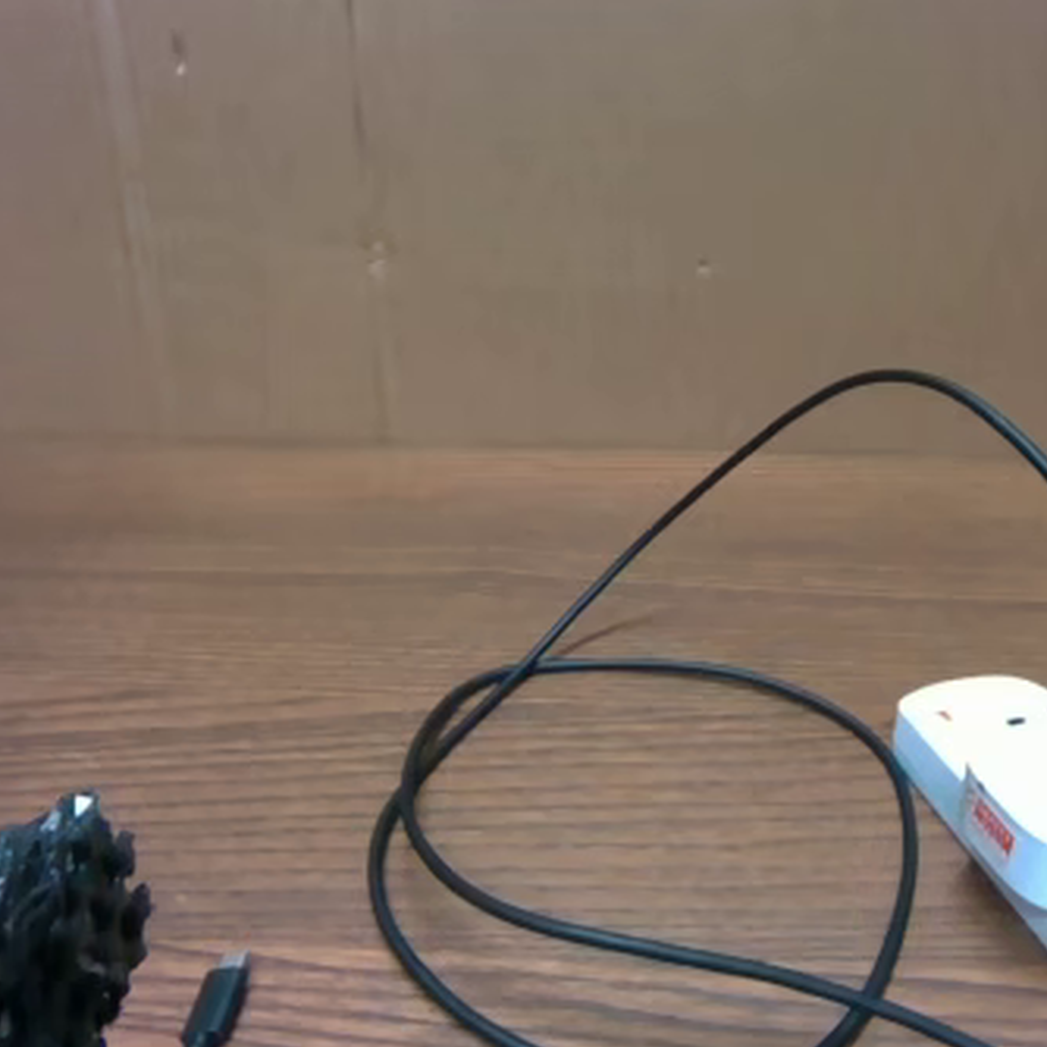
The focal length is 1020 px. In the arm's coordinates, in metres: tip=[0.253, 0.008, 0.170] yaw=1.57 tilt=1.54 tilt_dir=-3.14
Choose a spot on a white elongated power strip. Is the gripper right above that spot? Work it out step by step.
White elongated power strip: pixel (1045, 804)
Spot straight below the gripper: below the picture
Offset right in the picture ~ 0.113 m
Offset up in the picture ~ 0.147 m
Picture right, in the arm's axes = (cos(yaw), sin(yaw)) = (cos(1.57), sin(1.57)) = (0.001, 1.000)
Picture up, in the arm's axes = (-sin(yaw), cos(yaw)) = (-1.000, 0.001)
Move = offset right * picture right + offset up * picture up = 0.113 * (0.001, 1.000) + 0.147 * (-1.000, 0.001) = (-0.147, 0.113) m
Target = tip + move = (0.253, 0.008) + (-0.147, 0.113) = (0.106, 0.121) m
Length of the move = sqrt((-0.147)**2 + 0.113**2) = 0.185 m
Lined up (within 0.02 m)? 0.185 >= 0.02, so no
